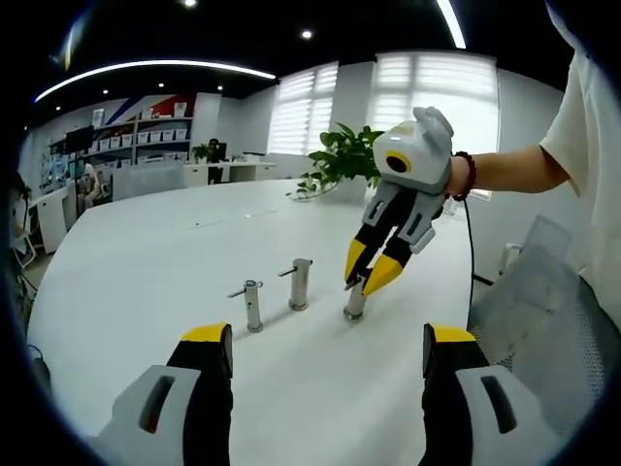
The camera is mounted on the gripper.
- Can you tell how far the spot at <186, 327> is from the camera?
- 0.178 meters
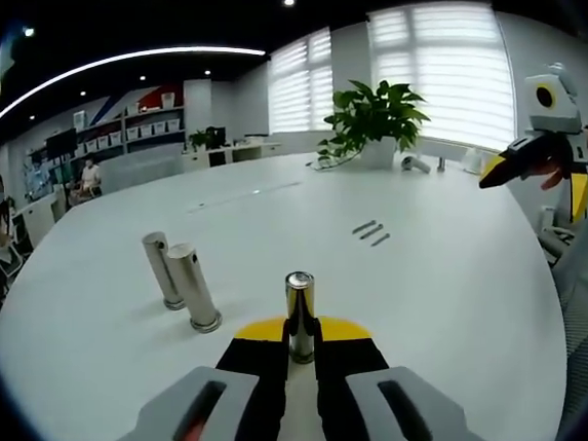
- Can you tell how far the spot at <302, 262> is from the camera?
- 0.220 meters
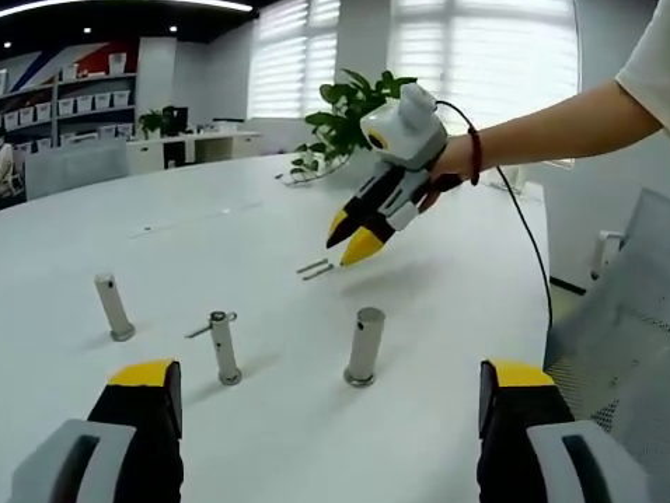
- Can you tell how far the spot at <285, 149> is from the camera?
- 3.533 meters
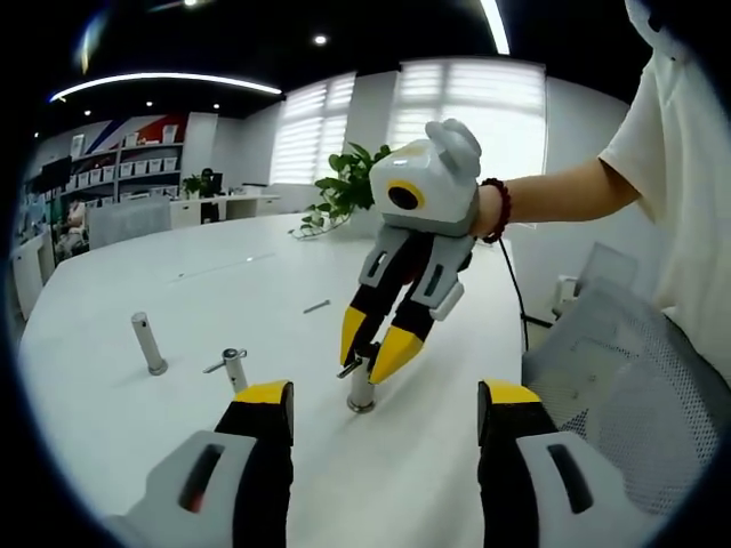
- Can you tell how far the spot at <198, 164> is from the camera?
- 3.423 meters
